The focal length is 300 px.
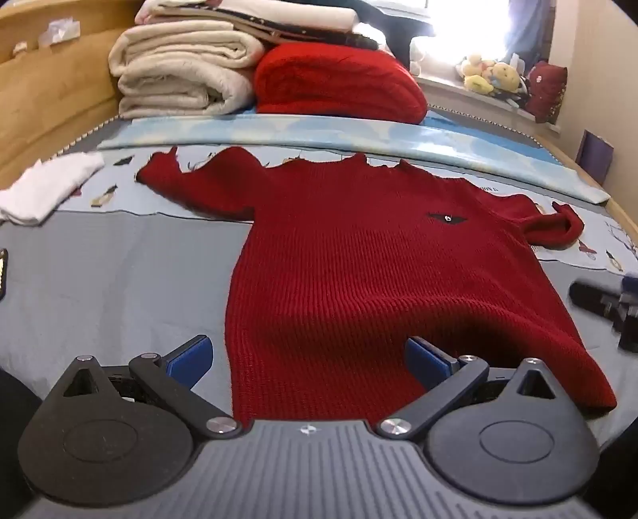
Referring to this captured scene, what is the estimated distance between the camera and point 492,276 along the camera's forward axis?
0.401 metres

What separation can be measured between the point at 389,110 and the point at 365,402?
3.021ft

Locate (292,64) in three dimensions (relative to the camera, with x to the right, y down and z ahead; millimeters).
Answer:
(-64, -637, 790)

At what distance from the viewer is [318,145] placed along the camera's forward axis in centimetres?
73.2

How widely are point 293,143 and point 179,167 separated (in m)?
0.297

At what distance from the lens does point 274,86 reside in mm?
857

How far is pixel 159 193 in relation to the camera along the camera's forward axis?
1.781 feet

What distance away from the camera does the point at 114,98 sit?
886 mm

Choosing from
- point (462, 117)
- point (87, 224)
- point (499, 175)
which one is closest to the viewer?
point (87, 224)

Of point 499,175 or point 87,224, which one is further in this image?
point 499,175

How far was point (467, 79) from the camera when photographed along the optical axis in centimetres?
118.2

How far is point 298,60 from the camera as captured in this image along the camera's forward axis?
30.67 inches

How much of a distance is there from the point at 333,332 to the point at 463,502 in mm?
260

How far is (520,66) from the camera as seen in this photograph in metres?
1.305

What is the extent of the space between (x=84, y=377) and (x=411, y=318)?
0.896 feet

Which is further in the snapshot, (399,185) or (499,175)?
(499,175)

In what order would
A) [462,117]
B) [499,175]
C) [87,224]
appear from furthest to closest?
[462,117] > [499,175] > [87,224]

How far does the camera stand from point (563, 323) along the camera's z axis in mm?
327

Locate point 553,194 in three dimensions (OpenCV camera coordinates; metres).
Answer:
(0.759, -0.231, 0.705)

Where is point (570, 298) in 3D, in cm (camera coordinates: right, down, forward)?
(45.1, 5.4, 38.4)

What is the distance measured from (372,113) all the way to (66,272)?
0.957m

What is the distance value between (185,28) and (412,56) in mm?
1066
